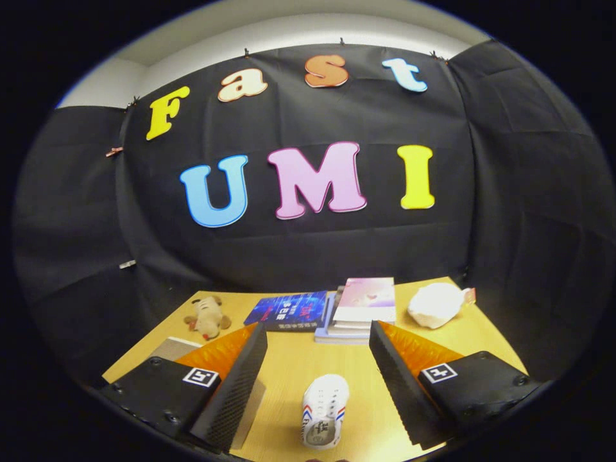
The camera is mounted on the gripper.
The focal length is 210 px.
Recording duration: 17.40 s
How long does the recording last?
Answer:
17.40 seconds
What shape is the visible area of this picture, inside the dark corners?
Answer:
It is roughly round, like a wide circle cut off at the edges.
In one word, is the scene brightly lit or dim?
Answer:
Bright
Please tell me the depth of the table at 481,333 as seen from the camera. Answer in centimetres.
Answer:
35.1
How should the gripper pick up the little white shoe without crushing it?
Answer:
Gently, by its sides
